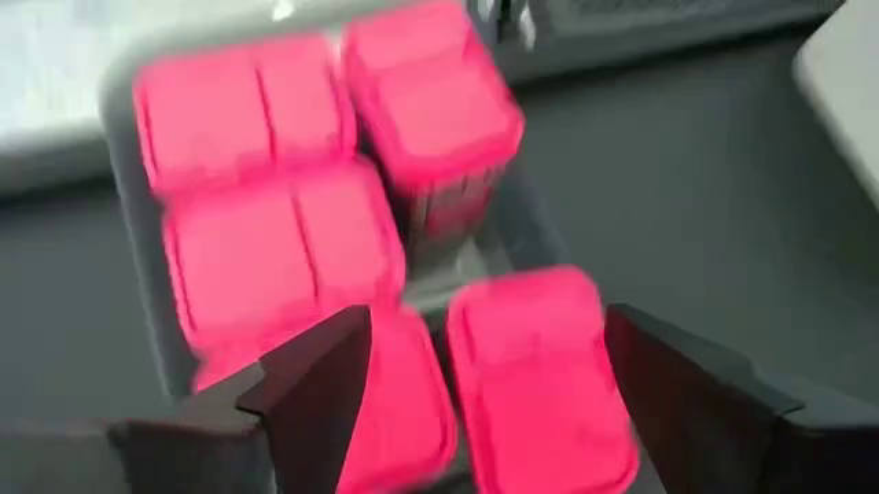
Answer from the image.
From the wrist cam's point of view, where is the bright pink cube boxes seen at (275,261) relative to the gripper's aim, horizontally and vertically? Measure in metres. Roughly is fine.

The offset is 0.06 m left and 0.01 m up.

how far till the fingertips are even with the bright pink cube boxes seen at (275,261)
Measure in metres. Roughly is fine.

Approx. 0.02 m.

